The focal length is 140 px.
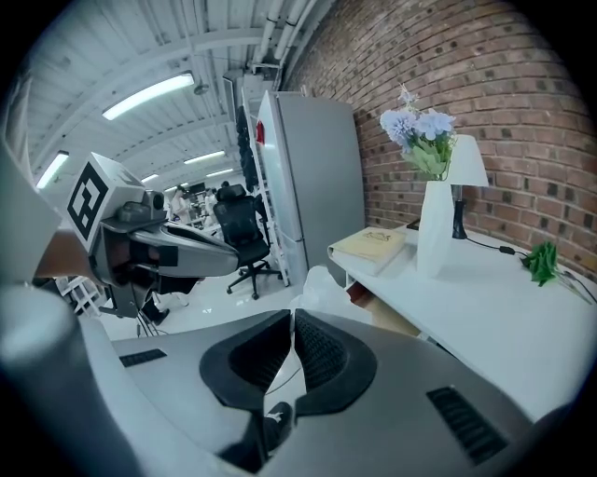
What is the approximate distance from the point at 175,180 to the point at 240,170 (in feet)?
6.457

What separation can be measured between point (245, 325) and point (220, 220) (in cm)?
175.7

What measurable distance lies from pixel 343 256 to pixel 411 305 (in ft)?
0.680

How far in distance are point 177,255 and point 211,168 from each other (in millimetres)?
4584

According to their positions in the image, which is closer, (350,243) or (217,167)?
(350,243)

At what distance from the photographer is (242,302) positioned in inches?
53.30

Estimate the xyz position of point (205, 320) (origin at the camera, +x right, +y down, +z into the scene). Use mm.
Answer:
(-897, 804, 1136)

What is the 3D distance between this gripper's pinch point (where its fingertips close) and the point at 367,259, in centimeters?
27.4

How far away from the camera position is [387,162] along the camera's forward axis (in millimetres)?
705

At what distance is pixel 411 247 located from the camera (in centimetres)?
39.2

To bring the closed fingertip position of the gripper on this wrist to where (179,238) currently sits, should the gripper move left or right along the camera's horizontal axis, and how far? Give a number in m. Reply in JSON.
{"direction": "left", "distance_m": 0.099}

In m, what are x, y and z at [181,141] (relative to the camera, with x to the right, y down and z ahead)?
(-2.766, -2.359, 2.408)

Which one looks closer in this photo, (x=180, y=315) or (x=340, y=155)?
(x=340, y=155)

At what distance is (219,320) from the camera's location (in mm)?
1144

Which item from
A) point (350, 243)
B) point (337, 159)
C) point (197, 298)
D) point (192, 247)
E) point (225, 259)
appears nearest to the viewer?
point (192, 247)

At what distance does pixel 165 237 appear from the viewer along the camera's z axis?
0.320 feet

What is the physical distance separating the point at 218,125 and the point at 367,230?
354.4 centimetres

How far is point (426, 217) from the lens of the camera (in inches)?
9.16

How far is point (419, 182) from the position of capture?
568 mm

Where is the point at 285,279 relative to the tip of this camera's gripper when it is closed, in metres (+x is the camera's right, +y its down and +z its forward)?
(-0.112, 0.383, 1.372)

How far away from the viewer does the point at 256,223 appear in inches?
66.91

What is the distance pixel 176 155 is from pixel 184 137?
90.8 centimetres

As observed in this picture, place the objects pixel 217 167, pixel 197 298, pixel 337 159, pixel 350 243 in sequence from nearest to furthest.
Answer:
1. pixel 350 243
2. pixel 337 159
3. pixel 197 298
4. pixel 217 167

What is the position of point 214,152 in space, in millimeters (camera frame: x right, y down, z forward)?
(-2340, -2464, 3291)

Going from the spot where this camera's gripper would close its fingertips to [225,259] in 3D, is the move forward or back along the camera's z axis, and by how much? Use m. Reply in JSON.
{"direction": "forward", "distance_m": 0.025}

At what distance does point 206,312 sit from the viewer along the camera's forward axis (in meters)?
1.248

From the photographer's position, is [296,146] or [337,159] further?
[337,159]
